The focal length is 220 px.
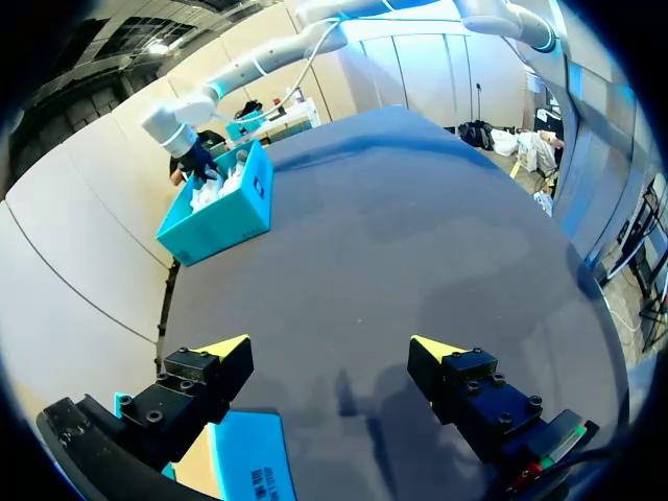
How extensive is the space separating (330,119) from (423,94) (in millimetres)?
1021

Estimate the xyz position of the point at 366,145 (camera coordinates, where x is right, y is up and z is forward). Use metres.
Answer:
(0.118, 0.369, 0.668)

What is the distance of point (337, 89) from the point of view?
1714 mm

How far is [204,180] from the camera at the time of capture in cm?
62.1

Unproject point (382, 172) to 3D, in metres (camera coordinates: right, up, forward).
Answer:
(0.135, 0.220, 0.545)

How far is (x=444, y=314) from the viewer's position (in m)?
0.292

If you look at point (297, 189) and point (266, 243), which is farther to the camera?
point (297, 189)

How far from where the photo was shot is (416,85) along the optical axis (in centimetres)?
157.6

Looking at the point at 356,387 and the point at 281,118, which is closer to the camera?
the point at 356,387

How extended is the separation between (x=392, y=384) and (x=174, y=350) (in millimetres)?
476

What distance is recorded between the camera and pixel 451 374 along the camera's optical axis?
0.214 ft

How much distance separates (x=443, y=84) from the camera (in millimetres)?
1510

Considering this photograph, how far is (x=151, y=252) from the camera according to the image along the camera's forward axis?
1.622 metres

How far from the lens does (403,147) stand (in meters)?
0.602

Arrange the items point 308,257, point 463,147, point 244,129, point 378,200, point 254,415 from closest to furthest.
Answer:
1. point 254,415
2. point 308,257
3. point 378,200
4. point 463,147
5. point 244,129

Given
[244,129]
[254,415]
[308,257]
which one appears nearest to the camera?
[254,415]

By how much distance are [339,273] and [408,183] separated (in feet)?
0.943

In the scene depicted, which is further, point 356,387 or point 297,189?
point 297,189

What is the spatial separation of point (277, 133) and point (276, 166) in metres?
1.502

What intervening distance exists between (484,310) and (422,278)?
119 mm

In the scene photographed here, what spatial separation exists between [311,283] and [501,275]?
0.340 meters

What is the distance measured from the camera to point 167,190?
6.583 feet

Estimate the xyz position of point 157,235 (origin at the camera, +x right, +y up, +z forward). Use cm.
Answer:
(-47.1, 5.6, 45.7)
